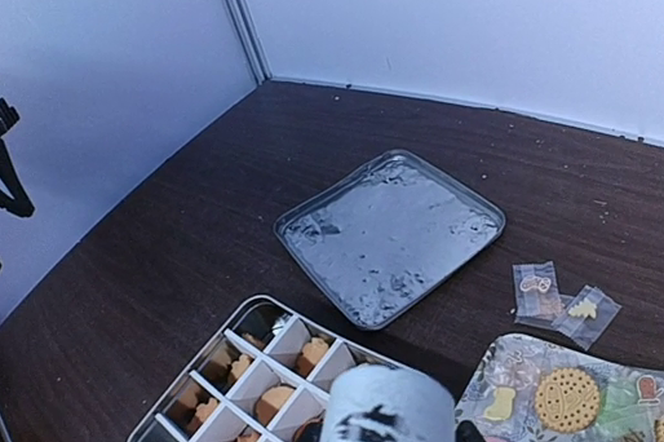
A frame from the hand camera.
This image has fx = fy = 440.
In a per-half count of items, which half's total, right or left, does the golden cookie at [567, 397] not add to?
left

If the two vertical halves of the frame changed places, would the golden cookie be found to the right of the centre line?
no

